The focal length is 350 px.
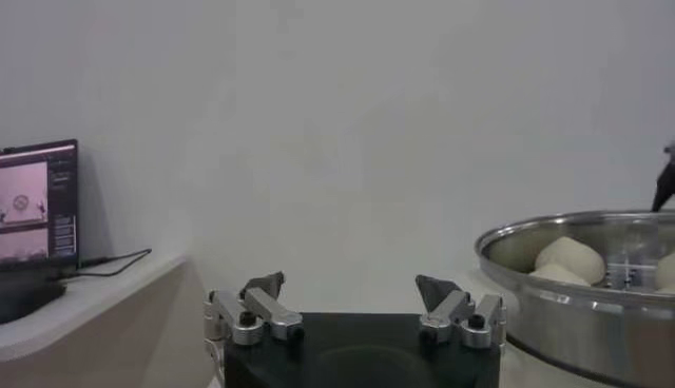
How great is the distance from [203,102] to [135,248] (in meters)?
0.323

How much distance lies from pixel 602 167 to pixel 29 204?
1.083 metres

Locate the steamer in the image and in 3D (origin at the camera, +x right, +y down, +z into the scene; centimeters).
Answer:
[575,299], at (17.6, 7.8, 25.6)

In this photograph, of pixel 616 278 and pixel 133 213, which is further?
pixel 133 213

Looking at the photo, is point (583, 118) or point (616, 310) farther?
point (583, 118)

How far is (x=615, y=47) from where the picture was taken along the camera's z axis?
1.966 ft

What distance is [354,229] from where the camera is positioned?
671 millimetres

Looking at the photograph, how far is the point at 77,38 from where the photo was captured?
0.670m

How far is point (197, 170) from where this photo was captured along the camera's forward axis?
0.677m

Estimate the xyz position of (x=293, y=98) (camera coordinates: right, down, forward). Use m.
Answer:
(-0.086, -0.182, 0.652)

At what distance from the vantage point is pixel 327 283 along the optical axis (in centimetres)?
68.6

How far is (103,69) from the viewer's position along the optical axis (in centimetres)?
67.2

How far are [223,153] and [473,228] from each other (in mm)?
500

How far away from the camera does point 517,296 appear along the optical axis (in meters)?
0.301

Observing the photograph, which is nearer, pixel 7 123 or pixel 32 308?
pixel 32 308

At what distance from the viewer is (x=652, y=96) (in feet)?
1.978

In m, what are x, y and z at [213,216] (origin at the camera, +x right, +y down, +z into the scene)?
(-0.248, 0.042, 0.684)

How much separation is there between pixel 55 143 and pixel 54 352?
438mm
